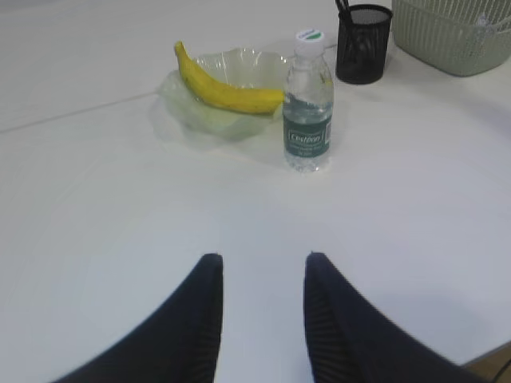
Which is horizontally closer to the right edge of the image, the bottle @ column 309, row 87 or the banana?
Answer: The bottle
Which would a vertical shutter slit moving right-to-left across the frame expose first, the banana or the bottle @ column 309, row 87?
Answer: The bottle
